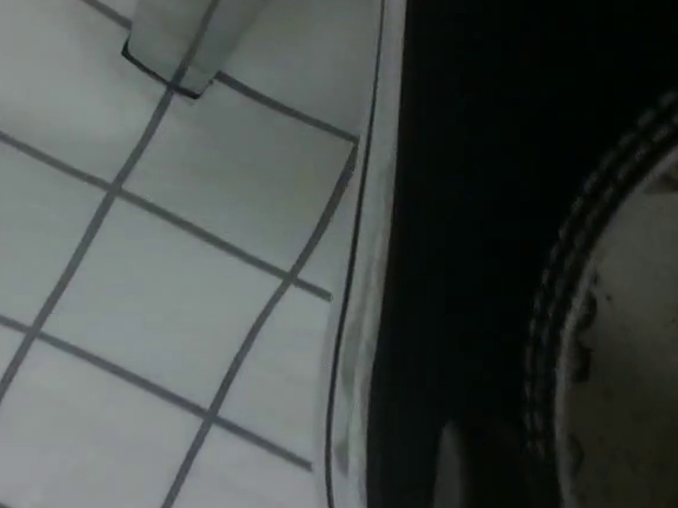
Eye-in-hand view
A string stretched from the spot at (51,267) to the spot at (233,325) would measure 4.6 centimetres.
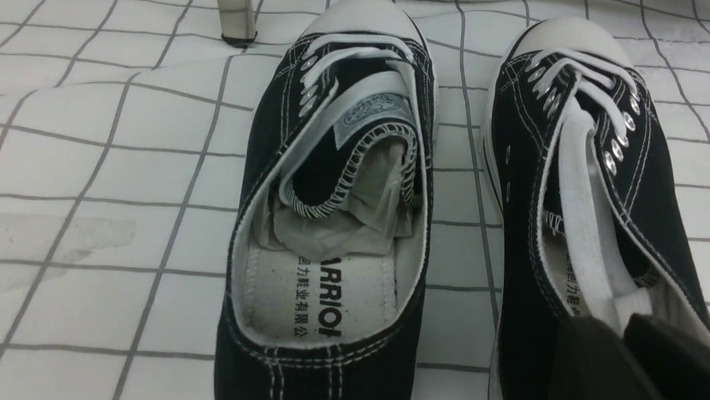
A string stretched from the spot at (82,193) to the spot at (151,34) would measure 14.7 centimetres.
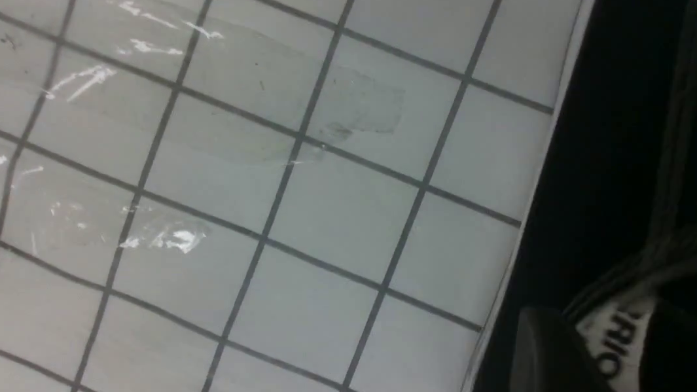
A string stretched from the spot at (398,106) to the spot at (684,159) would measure 10.0 centimetres.
